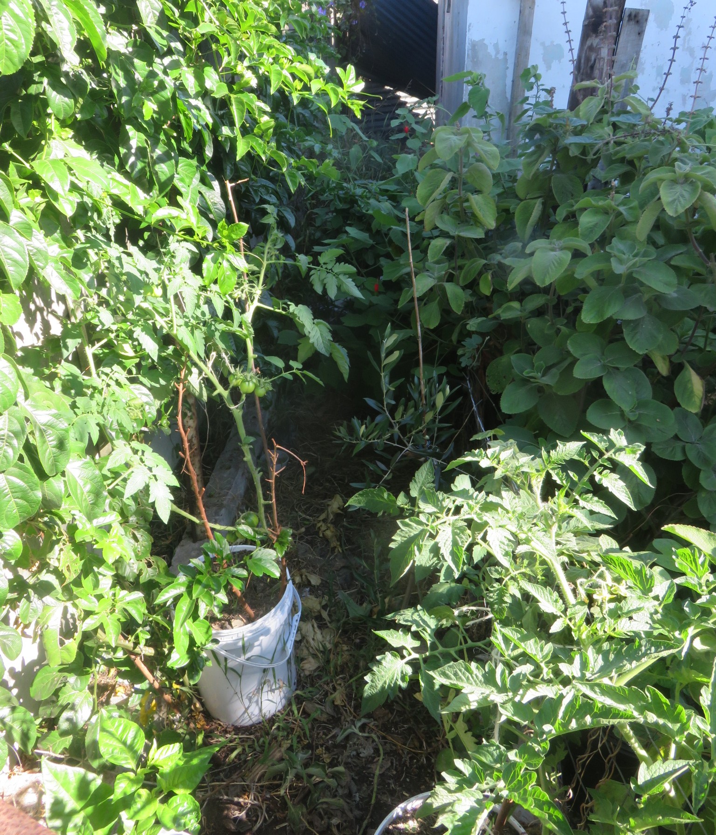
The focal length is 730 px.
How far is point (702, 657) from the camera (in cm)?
115.2
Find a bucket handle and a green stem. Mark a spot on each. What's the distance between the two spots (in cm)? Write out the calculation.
Bucket handle: pixel (268, 663), depth ≈ 167.8 cm
Green stem: pixel (242, 432), depth ≈ 165.1 cm
Offset in the image plane ≈ 53.1 cm
Depth offset = 167.8 - 165.1 = 2.7 cm
Straight-line distance = √(offset in the image plane² + depth offset²) = √(53.1² + 2.7²) = 53.2 cm
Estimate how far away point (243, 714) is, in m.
1.719
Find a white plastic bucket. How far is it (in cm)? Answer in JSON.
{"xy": [252, 664], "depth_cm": 164.2}
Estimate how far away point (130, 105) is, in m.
1.366
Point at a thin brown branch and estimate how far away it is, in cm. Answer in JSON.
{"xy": [246, 280], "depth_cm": 161.6}
